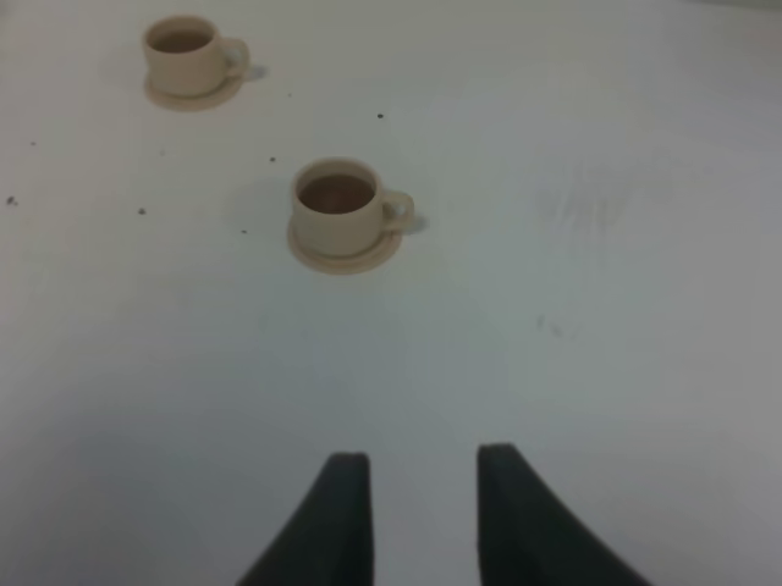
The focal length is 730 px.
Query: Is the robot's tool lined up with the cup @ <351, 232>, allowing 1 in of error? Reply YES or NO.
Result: NO
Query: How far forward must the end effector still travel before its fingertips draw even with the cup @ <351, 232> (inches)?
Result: around 12.7 in
